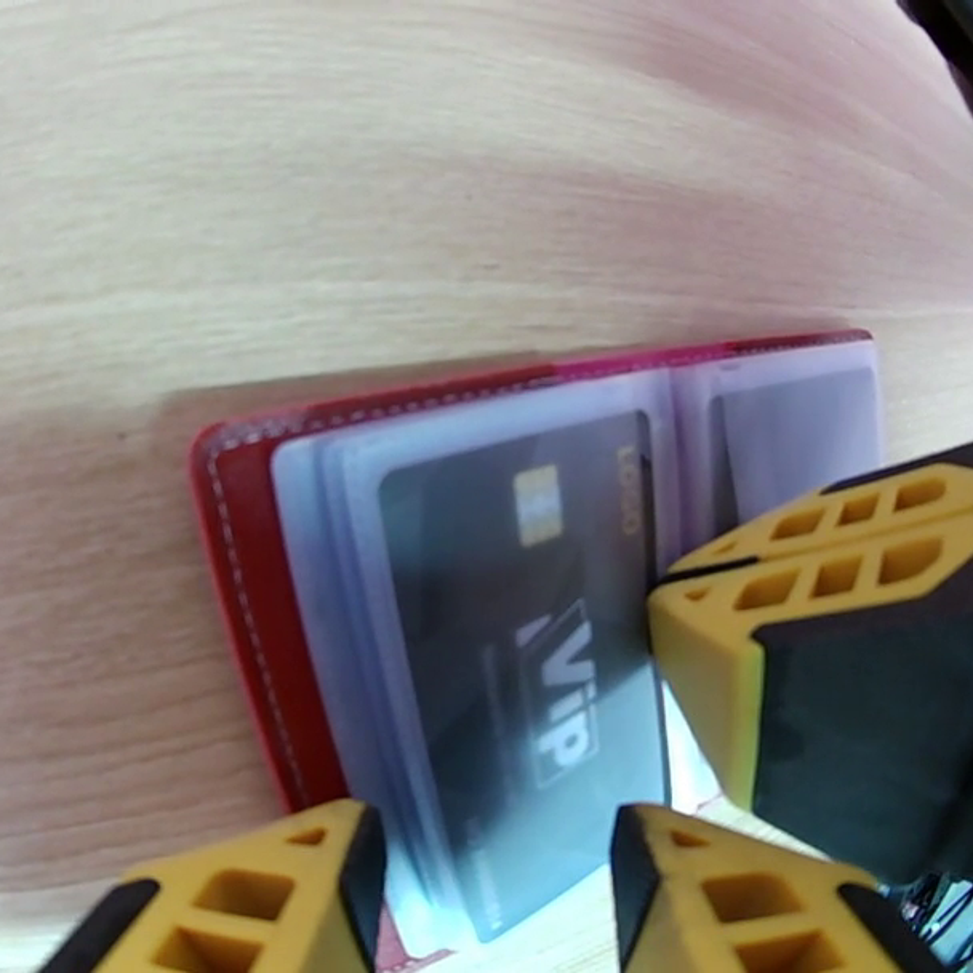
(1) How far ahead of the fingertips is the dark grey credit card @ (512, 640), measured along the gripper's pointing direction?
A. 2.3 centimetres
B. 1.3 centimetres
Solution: A. 2.3 centimetres
